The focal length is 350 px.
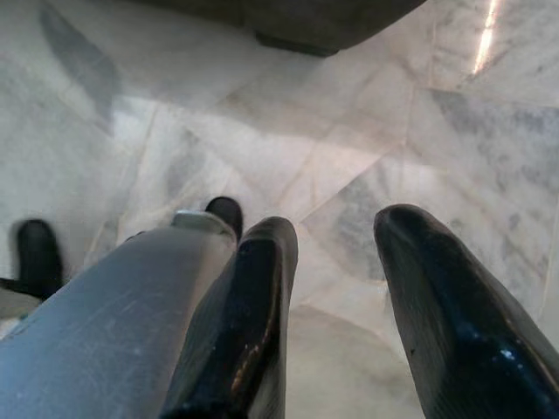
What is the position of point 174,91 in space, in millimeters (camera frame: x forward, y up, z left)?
(594, 188, 178)

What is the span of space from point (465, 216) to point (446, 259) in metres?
0.676

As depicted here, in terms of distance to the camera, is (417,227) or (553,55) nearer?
(417,227)

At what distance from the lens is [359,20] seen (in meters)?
0.401

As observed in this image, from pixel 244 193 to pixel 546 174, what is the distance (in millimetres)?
576

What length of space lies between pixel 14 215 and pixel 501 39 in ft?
2.989

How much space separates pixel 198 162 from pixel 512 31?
61.8cm

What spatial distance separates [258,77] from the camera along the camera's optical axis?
1.983 ft

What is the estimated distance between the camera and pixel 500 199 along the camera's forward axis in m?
0.666

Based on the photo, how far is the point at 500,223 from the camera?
0.670 meters

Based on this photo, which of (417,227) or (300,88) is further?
(300,88)

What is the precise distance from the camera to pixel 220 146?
611 millimetres

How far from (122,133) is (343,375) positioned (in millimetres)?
594

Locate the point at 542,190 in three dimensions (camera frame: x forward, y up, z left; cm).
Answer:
(67.1, 2.2, -50.6)

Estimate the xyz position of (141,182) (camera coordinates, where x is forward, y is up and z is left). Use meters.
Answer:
(0.604, 0.034, 0.237)

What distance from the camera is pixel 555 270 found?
2.259 ft

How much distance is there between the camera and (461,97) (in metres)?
0.644

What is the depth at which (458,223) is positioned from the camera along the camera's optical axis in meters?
0.664

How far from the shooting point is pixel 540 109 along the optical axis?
2.161 feet

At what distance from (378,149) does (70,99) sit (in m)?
0.534

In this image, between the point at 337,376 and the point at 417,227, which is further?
the point at 337,376
